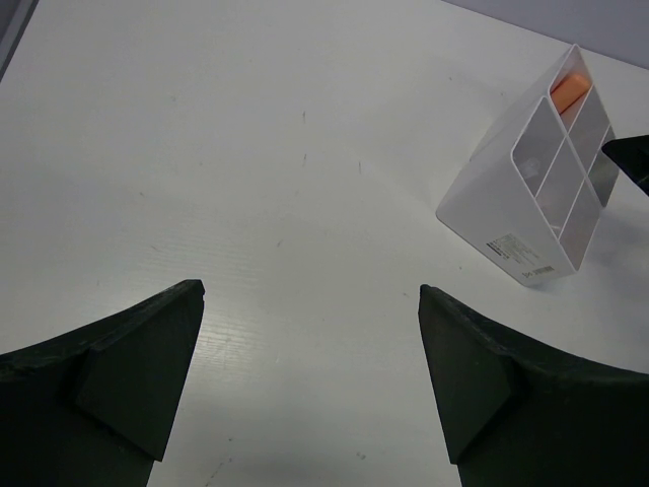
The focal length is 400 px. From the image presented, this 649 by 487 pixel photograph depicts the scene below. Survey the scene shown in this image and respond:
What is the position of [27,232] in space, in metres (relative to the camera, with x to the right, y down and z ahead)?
(-0.258, -0.012, 0.343)

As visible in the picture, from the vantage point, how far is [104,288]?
0.345 m

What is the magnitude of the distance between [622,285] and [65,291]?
62.4 centimetres

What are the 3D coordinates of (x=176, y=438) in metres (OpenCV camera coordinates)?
(-0.121, 0.157, 0.324)

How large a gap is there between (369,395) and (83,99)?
40.4 centimetres

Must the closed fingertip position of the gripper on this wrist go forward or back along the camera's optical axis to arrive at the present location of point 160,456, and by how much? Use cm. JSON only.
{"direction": "back", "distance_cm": 3.4}

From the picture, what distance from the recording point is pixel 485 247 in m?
0.448

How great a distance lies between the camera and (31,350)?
0.082 m

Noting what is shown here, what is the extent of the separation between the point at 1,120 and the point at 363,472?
1.522 ft

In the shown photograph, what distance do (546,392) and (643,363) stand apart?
0.549m

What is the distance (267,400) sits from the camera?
0.352 metres

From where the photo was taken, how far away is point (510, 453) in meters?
0.076

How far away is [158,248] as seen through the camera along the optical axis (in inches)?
14.49

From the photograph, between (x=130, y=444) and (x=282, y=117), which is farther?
(x=282, y=117)

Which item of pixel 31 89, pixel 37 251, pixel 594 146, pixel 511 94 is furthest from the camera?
pixel 511 94

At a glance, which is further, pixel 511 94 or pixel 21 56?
pixel 511 94

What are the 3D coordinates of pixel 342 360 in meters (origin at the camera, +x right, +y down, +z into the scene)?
(0.017, 0.108, 0.380)

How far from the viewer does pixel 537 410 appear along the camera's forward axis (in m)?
0.066

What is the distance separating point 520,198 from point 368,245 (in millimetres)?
153

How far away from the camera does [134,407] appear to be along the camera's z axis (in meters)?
0.099

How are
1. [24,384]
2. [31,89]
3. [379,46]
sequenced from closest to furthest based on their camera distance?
[24,384]
[31,89]
[379,46]

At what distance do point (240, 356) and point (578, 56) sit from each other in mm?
465

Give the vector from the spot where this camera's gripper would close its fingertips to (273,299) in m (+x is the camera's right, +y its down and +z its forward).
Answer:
(-0.043, 0.034, 0.232)

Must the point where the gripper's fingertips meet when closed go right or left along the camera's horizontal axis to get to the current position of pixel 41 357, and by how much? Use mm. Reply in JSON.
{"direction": "left", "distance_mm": 49}

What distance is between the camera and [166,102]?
1.365 ft

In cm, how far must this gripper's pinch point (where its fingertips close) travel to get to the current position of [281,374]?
23.7

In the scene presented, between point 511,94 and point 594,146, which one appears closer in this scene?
point 594,146
